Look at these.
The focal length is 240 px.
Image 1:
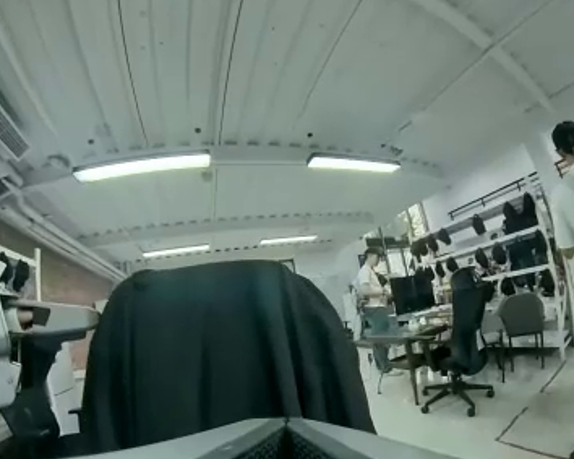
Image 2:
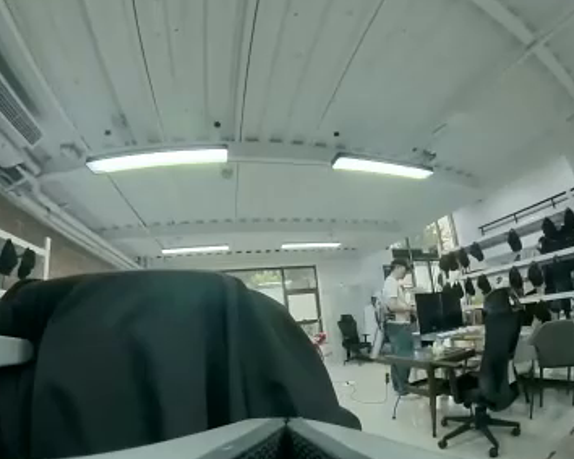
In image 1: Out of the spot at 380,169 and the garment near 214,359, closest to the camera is the garment near 214,359.
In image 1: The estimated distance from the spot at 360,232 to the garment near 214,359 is 17.2 feet.
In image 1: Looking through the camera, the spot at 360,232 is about 17.3 feet away.
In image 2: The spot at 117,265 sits 13.8 feet from the camera.
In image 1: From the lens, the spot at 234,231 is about 14.8 feet away.
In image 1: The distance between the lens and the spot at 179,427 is 0.7 feet.
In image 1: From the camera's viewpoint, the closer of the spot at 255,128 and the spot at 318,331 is the spot at 318,331.
